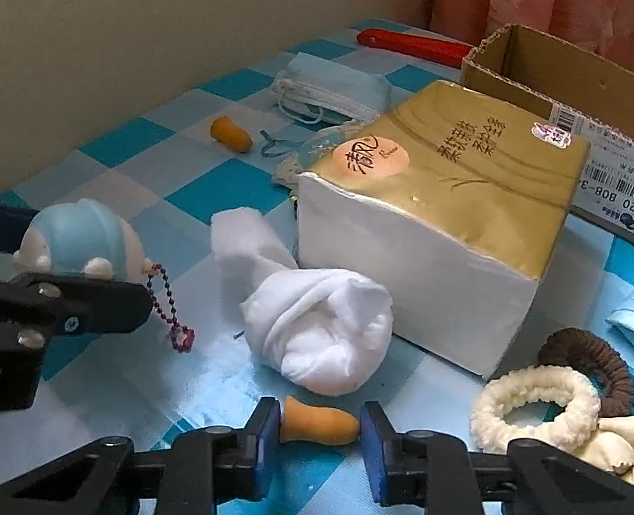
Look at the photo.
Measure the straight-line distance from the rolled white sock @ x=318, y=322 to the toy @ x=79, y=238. As the crow flies, the rolled white sock @ x=318, y=322 to the toy @ x=79, y=238 is 88 millimeters.
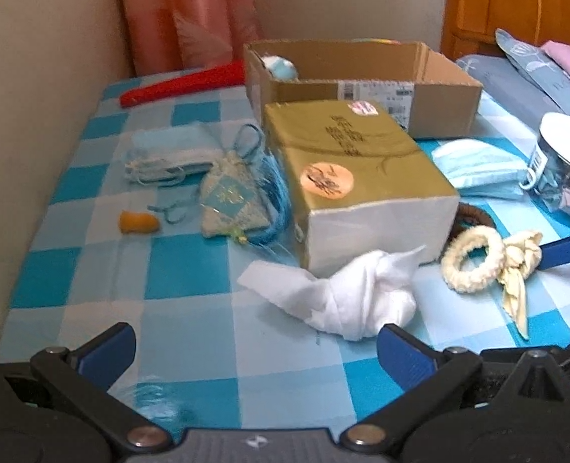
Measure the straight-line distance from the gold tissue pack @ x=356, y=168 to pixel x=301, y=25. As the crow flies, the gold tissue pack @ x=356, y=168 to pixel x=301, y=25 is 1092 millimeters.
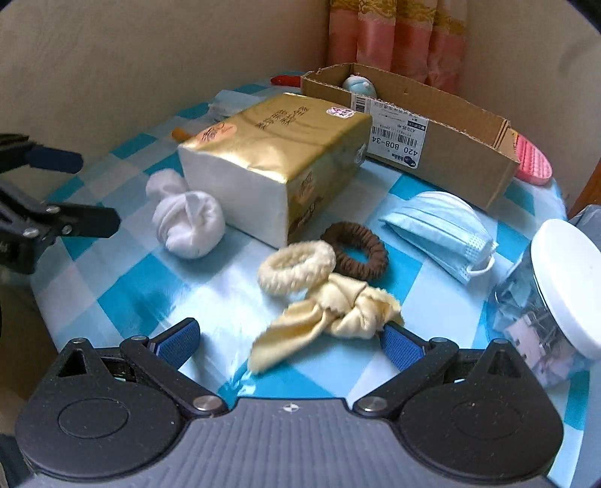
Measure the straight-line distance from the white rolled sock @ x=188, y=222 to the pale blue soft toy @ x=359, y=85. As the crow flies, the white rolled sock @ x=188, y=222 to the pale blue soft toy @ x=359, y=85 is 273 millimeters.
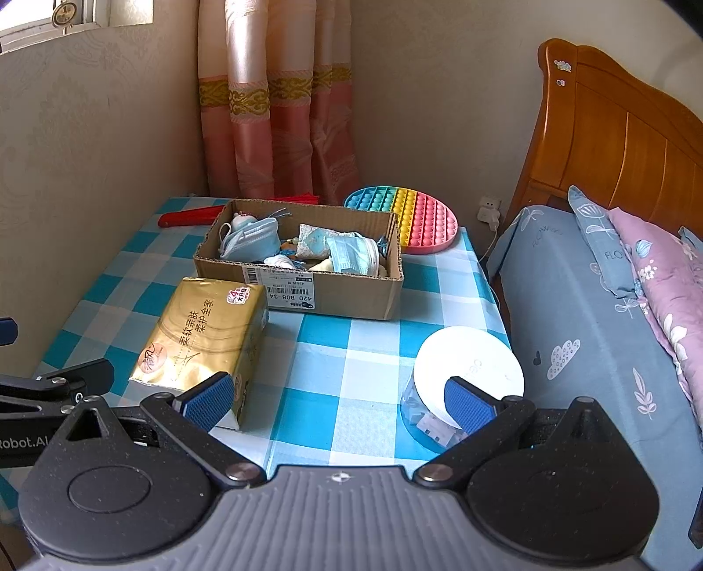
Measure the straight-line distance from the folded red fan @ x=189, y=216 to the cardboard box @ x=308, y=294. As the crow flies, the folded red fan @ x=189, y=216 to the cardboard box @ x=308, y=294 is 296 millimeters.
